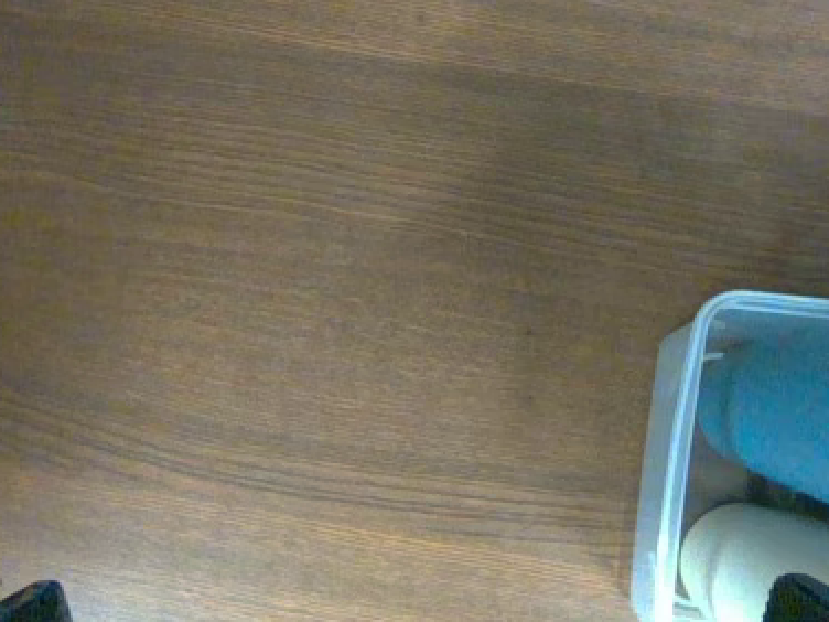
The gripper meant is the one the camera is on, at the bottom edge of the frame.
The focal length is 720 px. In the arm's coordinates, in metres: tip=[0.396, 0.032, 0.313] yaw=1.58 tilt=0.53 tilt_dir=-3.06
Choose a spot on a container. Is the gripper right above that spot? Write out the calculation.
Container: at (664, 515)
Where the gripper would land: (449, 463)
Error right in the picture ≈ 0.103 m
Error up in the picture ≈ -0.019 m
Picture right, in the arm's axes = (cos(yaw), sin(yaw)) = (cos(1.58), sin(1.58)) = (-0.009, 1.000)
Picture up, in the arm's axes = (-sin(yaw), cos(yaw)) = (-1.000, -0.009)
Move = error right · picture right + error up · picture up = 0.103 · (-0.009, 1.000) + (-0.019) · (-1.000, -0.009) = (0.018, 0.103) m
Target = tip + move = (0.396, 0.032) + (0.018, 0.103) = (0.414, 0.135) m
Length of the move = √(0.018² + 0.103²) = 0.105 m
Lined up (within 0.02 m)? 0.105 ≥ 0.02, so no
